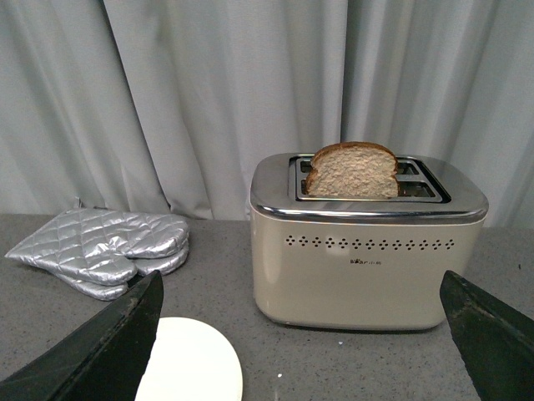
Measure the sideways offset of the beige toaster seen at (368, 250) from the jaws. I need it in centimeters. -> right by 9.4 centimeters
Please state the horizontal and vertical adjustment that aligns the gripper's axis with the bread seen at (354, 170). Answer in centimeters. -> right by 8.1 centimeters, down by 7.2 centimeters
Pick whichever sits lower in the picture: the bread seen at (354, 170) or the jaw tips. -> the jaw tips
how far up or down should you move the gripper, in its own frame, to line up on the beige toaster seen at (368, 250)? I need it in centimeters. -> down by 13.9 centimeters
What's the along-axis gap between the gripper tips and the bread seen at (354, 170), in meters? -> 0.238 meters
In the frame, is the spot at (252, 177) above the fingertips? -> yes
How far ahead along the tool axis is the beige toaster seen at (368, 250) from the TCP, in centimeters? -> 19.3 centimeters
